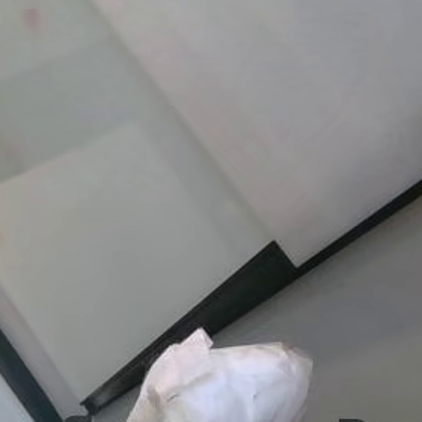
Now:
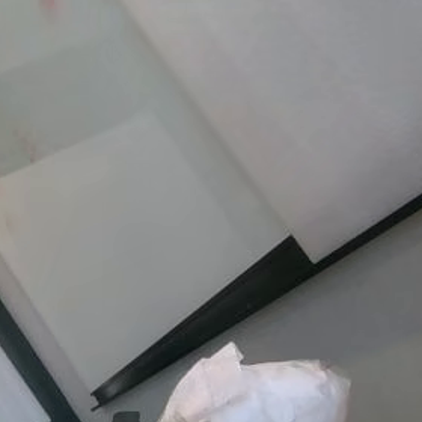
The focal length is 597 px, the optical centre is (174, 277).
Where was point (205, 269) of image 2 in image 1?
[191, 275]
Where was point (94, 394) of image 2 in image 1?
[83, 403]
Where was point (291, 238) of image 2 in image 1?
[274, 244]
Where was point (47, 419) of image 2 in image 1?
out of view
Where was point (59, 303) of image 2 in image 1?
[47, 313]
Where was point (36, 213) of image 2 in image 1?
[23, 224]
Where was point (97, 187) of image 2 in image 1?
[83, 197]
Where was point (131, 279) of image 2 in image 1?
[119, 287]
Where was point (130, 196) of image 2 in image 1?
[116, 205]
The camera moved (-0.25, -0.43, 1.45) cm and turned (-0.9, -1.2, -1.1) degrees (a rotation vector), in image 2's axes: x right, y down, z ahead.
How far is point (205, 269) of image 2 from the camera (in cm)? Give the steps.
Match in image 1: (191, 275)
Lens distortion: small
Without the rotation = (191, 275) rotated by (0.9, 1.2, 1.1) degrees = (204, 266)
Parallax in y = 266 - 269 = -3 px, too small to triangulate
Estimated depth ~ 94.8 cm
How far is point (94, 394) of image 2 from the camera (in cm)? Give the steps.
Match in image 1: (83, 403)
Lens distortion: small
Without the rotation = (83, 403) rotated by (0.9, 1.2, 1.1) degrees = (94, 391)
Parallax in y = 391 - 394 = -3 px, too small to triangulate
Estimated depth ~ 195.2 cm
